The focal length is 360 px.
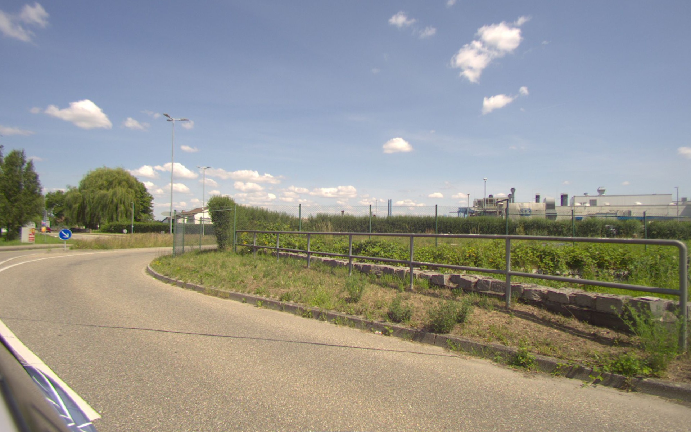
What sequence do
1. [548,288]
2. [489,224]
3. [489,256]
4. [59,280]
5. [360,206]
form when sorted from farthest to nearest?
[489,224], [360,206], [489,256], [548,288], [59,280]

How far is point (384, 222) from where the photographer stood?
3277 centimetres

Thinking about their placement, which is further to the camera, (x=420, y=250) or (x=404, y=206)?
(x=404, y=206)

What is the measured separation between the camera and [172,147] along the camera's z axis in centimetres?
2971

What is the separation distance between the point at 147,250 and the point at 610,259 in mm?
25037

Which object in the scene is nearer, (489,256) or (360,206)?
(489,256)

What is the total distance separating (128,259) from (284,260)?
35.0 ft

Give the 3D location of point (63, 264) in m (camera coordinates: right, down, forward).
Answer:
(-10.53, 1.85, 13.65)

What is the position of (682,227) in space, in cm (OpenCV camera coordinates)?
(2642, 97, 2773)

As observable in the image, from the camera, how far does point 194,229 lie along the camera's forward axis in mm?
64588

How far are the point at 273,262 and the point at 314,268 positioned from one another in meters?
1.79

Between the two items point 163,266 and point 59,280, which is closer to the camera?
point 59,280

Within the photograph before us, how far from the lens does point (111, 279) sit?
1001 centimetres

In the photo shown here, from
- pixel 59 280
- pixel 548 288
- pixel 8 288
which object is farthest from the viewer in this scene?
pixel 548 288

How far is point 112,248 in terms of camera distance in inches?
877

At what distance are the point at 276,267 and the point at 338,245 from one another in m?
4.71

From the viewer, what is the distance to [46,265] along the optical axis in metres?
13.2

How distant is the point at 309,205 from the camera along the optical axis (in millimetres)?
14854

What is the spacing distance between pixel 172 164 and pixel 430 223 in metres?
22.8

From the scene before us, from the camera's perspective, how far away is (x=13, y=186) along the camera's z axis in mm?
38654

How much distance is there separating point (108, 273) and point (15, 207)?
38959 millimetres

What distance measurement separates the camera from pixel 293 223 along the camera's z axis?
27.8 metres

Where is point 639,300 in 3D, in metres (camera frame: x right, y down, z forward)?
(9.60, 2.66, 11.52)
